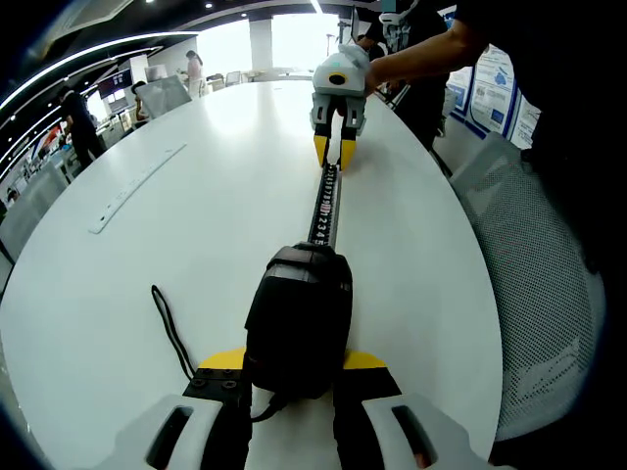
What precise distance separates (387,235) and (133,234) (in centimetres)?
33.4

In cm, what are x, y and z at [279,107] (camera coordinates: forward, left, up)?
(57.9, 7.7, 47.5)

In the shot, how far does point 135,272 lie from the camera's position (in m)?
0.185

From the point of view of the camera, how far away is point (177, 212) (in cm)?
24.4

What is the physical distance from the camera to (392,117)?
0.570 meters

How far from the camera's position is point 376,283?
185 millimetres

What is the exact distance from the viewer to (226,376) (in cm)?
7.7

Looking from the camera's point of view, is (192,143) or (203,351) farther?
(192,143)

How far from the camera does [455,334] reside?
147 mm

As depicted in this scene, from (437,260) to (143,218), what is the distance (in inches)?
15.56

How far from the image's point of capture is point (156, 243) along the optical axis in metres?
0.212

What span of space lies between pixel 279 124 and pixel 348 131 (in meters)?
0.256

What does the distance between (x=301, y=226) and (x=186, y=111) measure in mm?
961

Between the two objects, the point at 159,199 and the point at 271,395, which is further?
the point at 159,199

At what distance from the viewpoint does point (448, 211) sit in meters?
0.256

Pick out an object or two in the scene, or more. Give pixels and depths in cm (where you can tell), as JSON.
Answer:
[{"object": "mesh chair", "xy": [544, 295]}, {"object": "black tape measure case", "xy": [299, 317], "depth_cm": 7.8}, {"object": "white power strip", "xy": [135, 184], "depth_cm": 30.5}]

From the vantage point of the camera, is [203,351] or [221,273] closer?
[203,351]

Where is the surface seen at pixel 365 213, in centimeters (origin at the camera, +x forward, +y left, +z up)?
(24.3, -7.7, 4.2)
